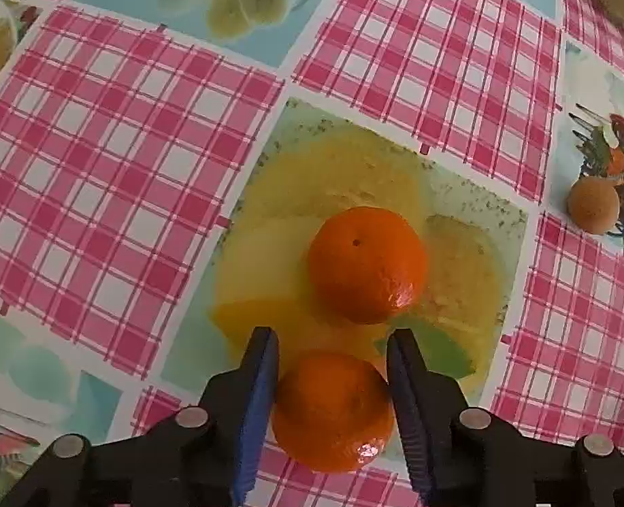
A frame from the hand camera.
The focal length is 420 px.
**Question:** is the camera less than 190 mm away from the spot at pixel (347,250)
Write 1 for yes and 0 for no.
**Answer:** 1

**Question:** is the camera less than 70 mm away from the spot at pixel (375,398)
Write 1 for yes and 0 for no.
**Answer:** 0

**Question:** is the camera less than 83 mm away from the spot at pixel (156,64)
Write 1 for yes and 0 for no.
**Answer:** 0

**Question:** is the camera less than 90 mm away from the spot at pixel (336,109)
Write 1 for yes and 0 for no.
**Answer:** 0

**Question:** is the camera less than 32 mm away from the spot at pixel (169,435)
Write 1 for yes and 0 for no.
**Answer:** 0

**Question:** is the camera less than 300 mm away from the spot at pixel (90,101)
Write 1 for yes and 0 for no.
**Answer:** 1

